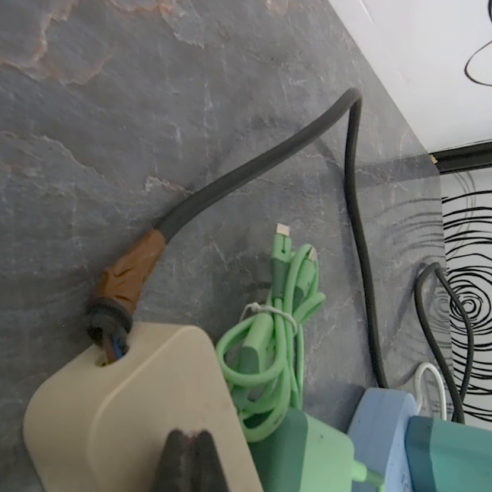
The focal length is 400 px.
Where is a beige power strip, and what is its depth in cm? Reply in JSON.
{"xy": [100, 418], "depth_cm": 8.4}
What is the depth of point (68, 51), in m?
0.120
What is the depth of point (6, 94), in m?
0.104
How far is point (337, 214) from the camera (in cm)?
27.5
